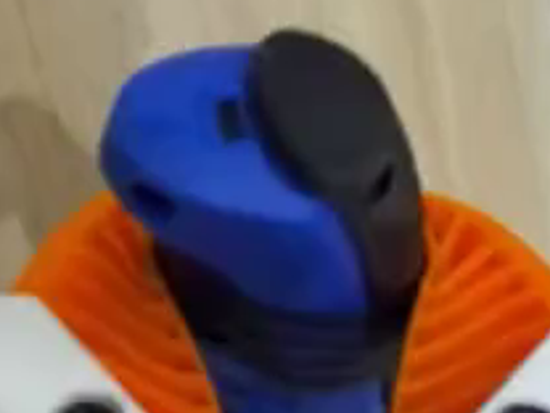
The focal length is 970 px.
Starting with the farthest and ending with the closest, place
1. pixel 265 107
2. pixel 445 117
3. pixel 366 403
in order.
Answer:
1. pixel 445 117
2. pixel 366 403
3. pixel 265 107

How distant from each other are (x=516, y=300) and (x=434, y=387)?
0.070 ft

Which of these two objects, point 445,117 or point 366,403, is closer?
point 366,403

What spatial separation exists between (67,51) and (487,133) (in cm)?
13.8

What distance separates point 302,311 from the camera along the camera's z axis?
0.14m

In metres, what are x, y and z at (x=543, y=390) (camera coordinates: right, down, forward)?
(0.033, 0.023, 0.120)

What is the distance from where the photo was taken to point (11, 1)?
15.4 centimetres

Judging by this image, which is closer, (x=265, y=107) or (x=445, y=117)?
(x=265, y=107)

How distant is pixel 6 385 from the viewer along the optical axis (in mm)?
120

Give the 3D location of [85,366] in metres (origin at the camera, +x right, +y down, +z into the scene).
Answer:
(-0.024, 0.020, 0.123)

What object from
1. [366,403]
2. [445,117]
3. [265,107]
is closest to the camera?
[265,107]

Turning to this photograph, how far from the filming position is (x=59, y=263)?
0.15 meters

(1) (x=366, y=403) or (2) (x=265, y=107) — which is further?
(1) (x=366, y=403)

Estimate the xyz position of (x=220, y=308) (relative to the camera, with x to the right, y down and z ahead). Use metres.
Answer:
(-0.008, 0.015, 0.145)

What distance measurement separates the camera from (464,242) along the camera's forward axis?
15.1 cm

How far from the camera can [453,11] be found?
238mm

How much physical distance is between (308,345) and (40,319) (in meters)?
0.04

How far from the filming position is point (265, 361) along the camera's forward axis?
15.1 centimetres

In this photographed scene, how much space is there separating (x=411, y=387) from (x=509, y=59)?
158 millimetres

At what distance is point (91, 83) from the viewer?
170 mm

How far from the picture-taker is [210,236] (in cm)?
13.4

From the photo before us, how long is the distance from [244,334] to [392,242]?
2.8 centimetres
